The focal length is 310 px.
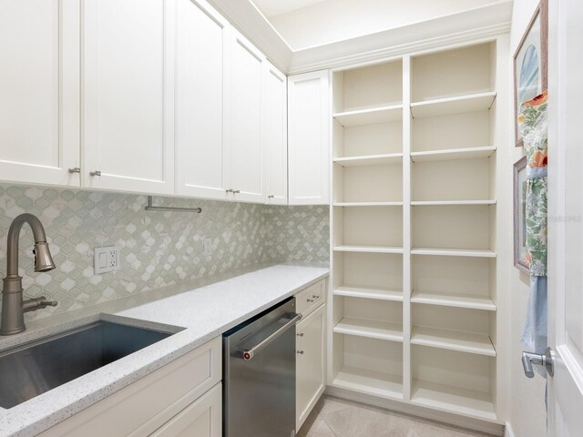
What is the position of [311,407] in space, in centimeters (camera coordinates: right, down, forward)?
(13, 119, 199)

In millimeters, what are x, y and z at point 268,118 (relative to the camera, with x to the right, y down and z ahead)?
(-156, -670, 2111)

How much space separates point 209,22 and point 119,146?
854 millimetres

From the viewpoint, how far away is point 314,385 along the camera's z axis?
6.73 feet

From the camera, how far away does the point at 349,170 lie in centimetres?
253

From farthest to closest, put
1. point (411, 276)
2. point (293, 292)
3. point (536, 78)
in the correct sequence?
point (411, 276), point (293, 292), point (536, 78)

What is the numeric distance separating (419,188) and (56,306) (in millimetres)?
2213

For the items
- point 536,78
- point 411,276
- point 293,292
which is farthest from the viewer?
point 411,276

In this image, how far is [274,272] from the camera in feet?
7.18

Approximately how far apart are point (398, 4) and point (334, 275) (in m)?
2.07

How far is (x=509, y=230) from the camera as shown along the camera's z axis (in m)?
1.82

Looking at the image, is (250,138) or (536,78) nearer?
(536,78)

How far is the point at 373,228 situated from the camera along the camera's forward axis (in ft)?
8.06

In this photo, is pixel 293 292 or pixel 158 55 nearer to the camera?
pixel 158 55

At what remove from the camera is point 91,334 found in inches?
48.3

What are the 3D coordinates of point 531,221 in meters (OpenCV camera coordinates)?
(0.81, 0.01, 1.07)

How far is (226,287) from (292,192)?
91 centimetres

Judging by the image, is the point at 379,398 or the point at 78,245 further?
the point at 379,398

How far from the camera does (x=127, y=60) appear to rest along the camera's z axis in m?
1.15

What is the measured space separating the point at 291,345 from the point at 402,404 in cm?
106

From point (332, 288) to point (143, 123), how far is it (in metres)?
1.63

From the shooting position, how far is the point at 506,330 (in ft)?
6.05

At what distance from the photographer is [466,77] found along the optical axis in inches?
85.7
